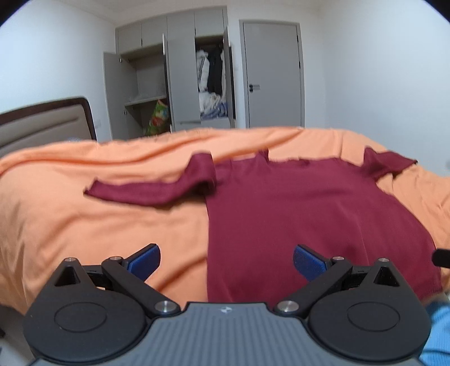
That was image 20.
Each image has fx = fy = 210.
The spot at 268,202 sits 15.5 inches from the camera.
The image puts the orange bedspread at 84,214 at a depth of 12.8 inches.
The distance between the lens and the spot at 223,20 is 88.7 inches.
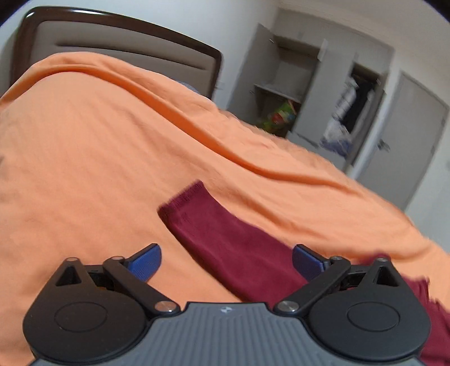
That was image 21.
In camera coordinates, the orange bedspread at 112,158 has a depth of 7.0 inches.
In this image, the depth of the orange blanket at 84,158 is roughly 6.0 inches.
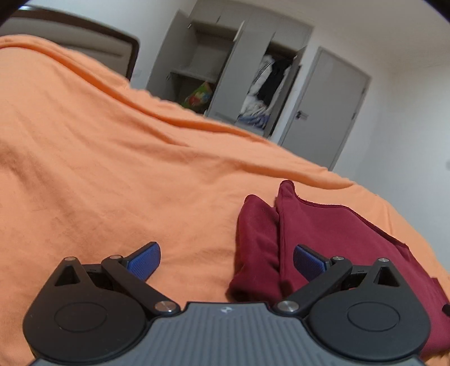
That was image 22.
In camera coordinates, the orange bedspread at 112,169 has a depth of 7.4 inches.
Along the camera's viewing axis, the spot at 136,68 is 79.6 inches out.
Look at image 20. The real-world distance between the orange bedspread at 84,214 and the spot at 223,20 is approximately 126.4 inches.
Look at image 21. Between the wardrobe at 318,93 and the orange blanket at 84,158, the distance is 114.0 inches.
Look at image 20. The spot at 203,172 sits 17.8 inches from the camera.
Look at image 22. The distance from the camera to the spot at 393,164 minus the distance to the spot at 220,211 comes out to 63.8 inches.
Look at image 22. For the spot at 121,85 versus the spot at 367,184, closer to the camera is the spot at 121,85.
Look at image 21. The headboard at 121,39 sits 36.6 inches from the camera.
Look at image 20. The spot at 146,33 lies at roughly 90.8 inches from the camera.
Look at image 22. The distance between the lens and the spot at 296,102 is 101.6 inches.
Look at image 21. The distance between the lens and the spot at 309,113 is 99.1 inches.
